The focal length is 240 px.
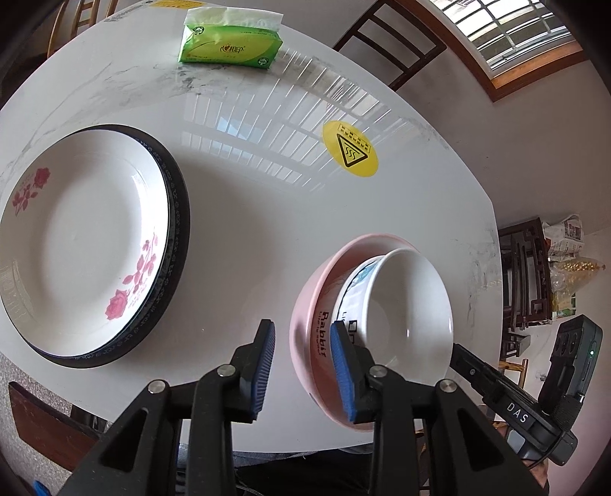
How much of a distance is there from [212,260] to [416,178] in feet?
1.20

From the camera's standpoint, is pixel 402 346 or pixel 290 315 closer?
pixel 402 346

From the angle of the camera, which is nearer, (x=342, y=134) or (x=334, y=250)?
(x=334, y=250)

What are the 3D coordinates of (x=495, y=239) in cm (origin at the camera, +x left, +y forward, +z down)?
(-64.8, 58.2, -8.0)

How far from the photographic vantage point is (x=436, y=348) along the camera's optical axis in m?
0.16

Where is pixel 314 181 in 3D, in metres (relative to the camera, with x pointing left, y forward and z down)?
(-0.015, 0.250, -0.092)

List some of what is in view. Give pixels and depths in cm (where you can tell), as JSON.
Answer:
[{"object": "white bowl", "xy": [408, 309], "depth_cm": 18.0}, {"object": "green tissue pack", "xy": [231, 47]}, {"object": "white marble-patterned bench", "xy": [267, 213], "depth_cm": 21.6}, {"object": "pink bowl", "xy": [309, 343]}, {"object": "dark-rimmed plate", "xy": [179, 237], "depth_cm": 14.8}, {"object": "barred window", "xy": [508, 30]}]

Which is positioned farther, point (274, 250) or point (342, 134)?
point (342, 134)

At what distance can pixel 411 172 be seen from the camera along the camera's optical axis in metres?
0.36

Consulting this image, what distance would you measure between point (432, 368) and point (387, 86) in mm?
594

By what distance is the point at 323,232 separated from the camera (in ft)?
0.80

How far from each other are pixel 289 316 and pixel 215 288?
2.76 inches

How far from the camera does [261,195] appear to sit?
217 mm

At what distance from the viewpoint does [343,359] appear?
0.281 feet

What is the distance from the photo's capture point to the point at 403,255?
15.4 cm

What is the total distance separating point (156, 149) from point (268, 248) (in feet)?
0.44

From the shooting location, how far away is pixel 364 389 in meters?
0.07

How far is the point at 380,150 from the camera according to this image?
32.8 centimetres
